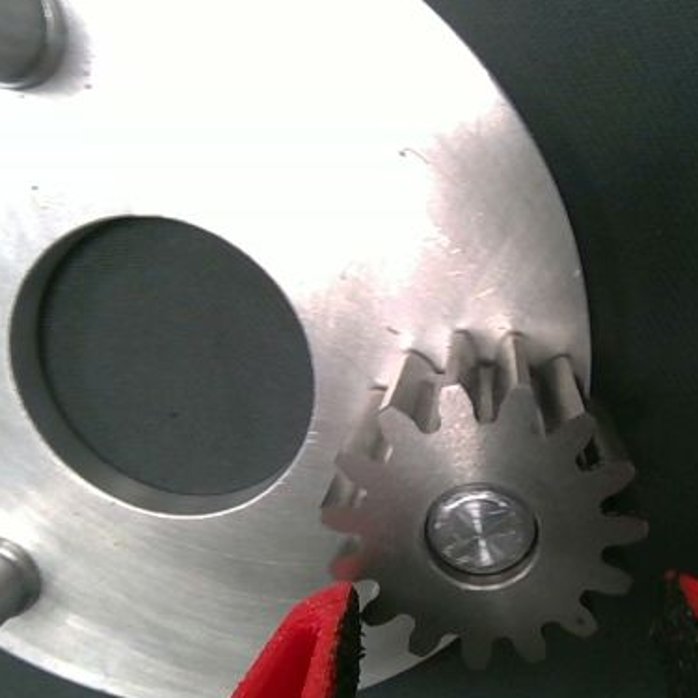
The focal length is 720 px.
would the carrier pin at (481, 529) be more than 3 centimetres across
No

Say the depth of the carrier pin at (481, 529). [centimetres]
About 9.2 centimetres

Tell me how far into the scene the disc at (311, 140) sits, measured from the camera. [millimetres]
About 100 millimetres

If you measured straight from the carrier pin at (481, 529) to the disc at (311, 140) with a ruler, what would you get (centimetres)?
About 5.9 centimetres

